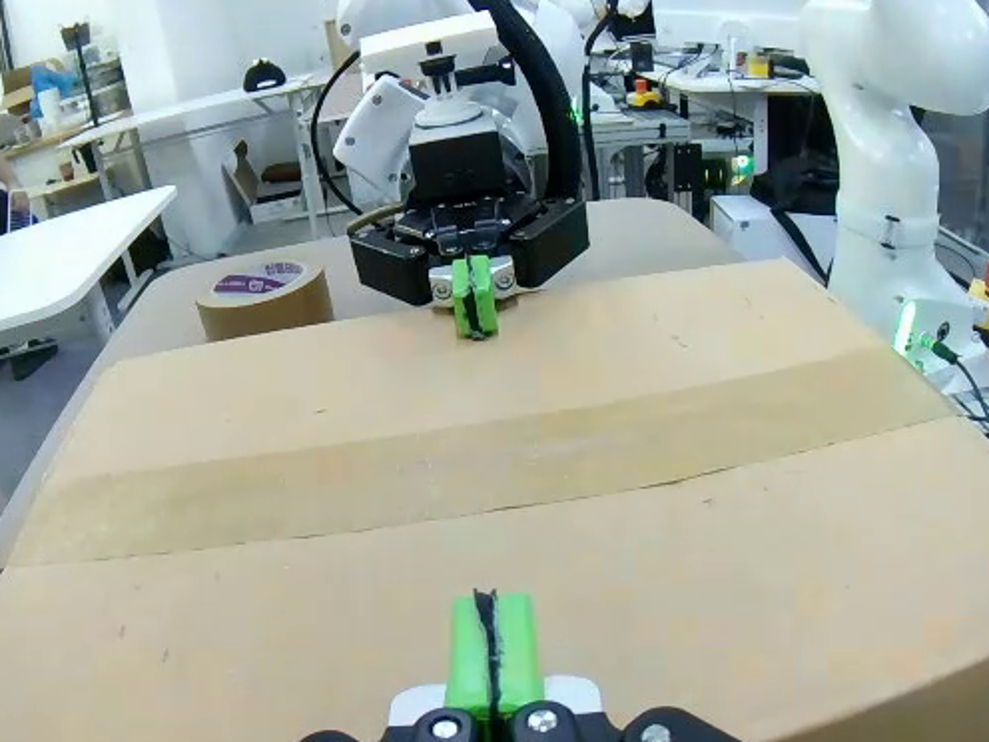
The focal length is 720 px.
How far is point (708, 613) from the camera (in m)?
0.166
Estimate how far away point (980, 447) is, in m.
0.198
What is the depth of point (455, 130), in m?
0.369
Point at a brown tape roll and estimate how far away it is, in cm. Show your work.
Position in the image: (262, 300)
Endpoints: (196, 308), (328, 285)
Size in pixels = sqrt((328 - 196)**2 + (308 - 285)**2) = 134 px
Physical size ~ 10.6 cm
Distance from the camera = focal length * physical size / size in pixels = 720 * 10.6 / 134 = 57.0 cm
